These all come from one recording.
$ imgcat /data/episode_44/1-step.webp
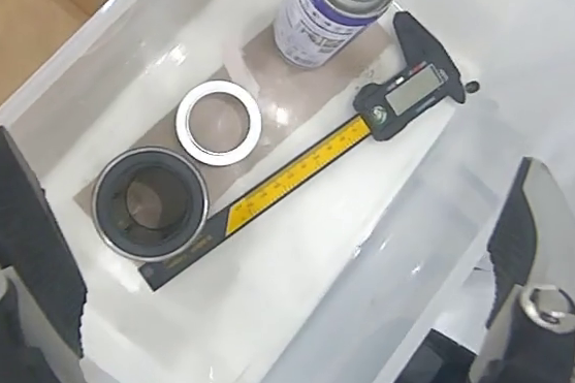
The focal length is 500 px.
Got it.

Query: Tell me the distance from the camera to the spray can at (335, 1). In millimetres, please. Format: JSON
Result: {"result_mm": 219}
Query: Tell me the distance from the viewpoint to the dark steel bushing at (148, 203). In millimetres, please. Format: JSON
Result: {"result_mm": 243}
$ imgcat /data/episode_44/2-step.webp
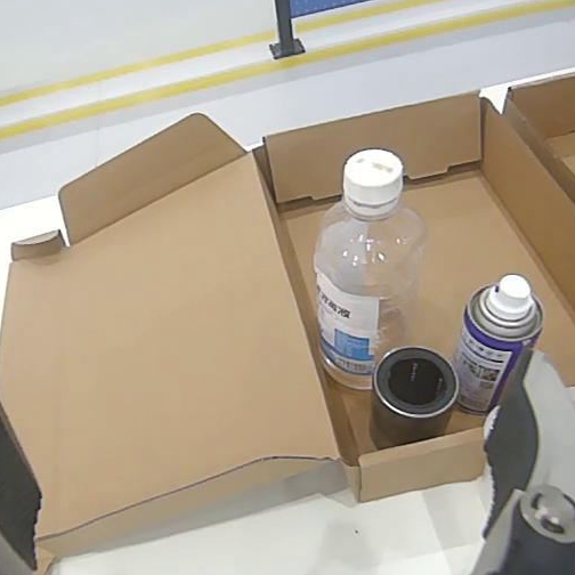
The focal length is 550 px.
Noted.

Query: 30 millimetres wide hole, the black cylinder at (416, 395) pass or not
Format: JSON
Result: {"result": false}
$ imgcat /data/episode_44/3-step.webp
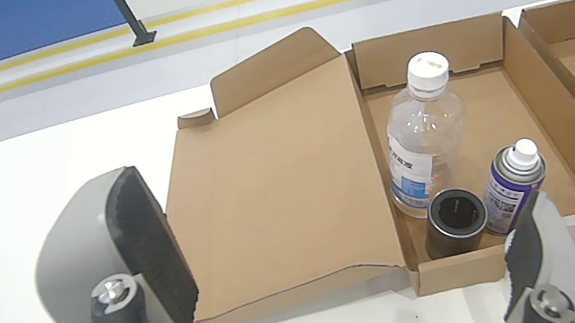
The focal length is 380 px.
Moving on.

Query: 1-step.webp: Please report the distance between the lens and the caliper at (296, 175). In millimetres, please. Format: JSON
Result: {"result_mm": 297}
